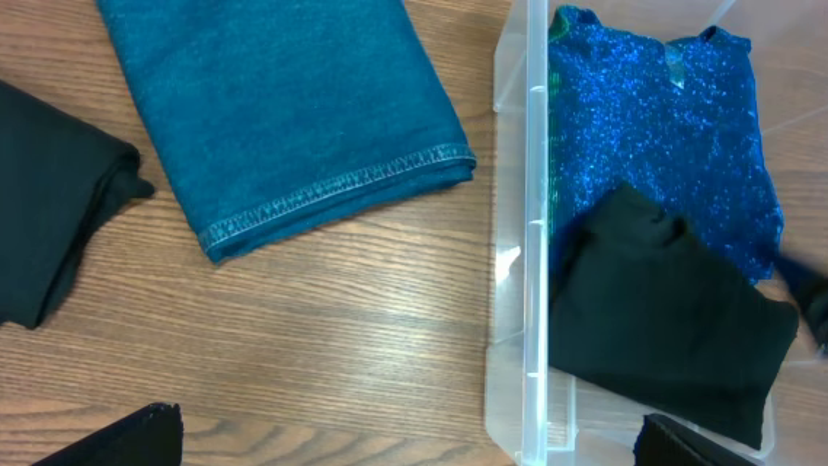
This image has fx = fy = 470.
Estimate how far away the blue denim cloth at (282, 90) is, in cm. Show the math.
Physical span ≈ 20.7 cm
Opposite edges: (150, 134), (420, 45)
Span in pixels = √((420 − 150)² + (134 − 45)²) = 284 px
Depth = focal length × physical span / span in pixels = 470 × 20.7 / 284 = 34.3 cm
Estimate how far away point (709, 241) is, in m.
0.382
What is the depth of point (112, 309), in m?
0.342
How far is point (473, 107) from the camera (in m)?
0.414
